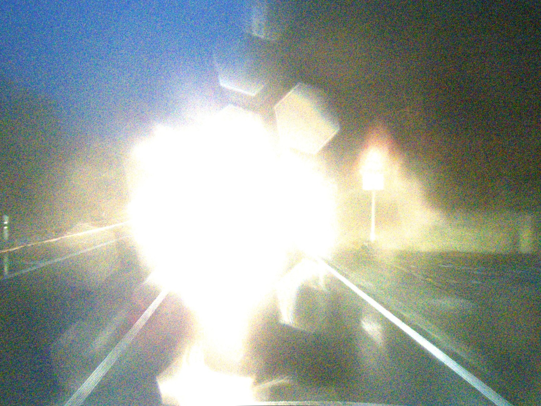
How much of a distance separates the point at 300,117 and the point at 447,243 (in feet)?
108

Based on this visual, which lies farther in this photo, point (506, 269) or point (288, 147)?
point (288, 147)

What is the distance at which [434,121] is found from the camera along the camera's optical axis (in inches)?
784

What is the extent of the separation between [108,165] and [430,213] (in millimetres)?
43735

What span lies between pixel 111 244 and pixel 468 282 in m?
13.8

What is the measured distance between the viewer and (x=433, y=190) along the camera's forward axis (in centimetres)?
1676

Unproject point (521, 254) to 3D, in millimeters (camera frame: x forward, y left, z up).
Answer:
(14668, -6797, -1341)

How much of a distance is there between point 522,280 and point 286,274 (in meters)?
39.7

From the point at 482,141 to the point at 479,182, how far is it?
1799mm

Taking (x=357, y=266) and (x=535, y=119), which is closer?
(x=357, y=266)

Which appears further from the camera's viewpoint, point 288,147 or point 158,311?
point 288,147

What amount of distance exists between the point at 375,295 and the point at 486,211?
7.82m

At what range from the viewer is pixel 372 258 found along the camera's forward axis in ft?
49.2

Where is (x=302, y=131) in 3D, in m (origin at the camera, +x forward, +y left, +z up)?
(47.80, -2.78, 5.99)

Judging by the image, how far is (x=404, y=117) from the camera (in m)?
18.4

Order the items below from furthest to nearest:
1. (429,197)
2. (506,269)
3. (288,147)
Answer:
(288,147) > (429,197) > (506,269)

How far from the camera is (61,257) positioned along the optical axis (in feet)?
50.0

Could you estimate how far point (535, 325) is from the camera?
6909 mm

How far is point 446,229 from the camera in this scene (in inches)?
634

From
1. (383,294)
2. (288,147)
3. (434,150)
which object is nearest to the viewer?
(383,294)

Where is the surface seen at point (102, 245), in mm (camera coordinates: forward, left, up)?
(19235, 5896, -1414)

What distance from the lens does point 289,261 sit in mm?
49762

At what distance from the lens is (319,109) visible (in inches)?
1261
